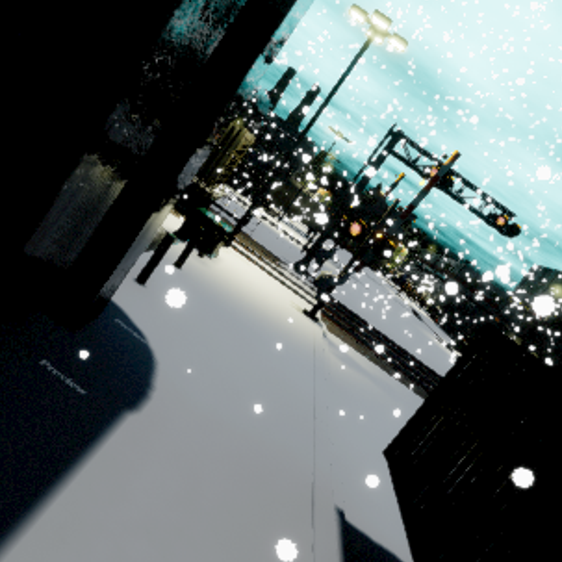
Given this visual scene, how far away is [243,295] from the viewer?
56.2ft

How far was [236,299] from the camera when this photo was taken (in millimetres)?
16074

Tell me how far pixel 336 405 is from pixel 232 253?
9.85 m

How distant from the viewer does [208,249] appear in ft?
58.7

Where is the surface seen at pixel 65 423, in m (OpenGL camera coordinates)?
(-2.21, -1.47, -5.96)

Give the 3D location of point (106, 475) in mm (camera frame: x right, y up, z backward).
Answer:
(-1689, -1882, -5646)

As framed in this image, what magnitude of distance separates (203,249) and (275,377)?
269 inches

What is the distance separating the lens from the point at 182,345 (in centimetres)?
1018

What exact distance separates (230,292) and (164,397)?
8.59 m

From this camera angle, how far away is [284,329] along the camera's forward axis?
16723 millimetres

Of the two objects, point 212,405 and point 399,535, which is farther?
point 399,535

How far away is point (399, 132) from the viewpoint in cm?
3052

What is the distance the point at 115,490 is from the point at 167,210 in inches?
160

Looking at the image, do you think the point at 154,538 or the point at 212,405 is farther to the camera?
the point at 212,405

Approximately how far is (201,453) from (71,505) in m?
2.44

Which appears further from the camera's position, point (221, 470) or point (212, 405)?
point (212, 405)

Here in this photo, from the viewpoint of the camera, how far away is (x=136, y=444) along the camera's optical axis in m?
6.49

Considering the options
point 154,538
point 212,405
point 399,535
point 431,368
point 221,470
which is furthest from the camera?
point 431,368

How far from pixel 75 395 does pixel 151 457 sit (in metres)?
1.09

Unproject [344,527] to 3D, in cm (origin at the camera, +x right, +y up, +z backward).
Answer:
(88, -353, -855)

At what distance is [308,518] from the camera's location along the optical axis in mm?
7651

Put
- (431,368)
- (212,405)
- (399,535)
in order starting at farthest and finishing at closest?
1. (431,368)
2. (399,535)
3. (212,405)

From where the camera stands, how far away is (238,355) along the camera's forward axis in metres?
11.8
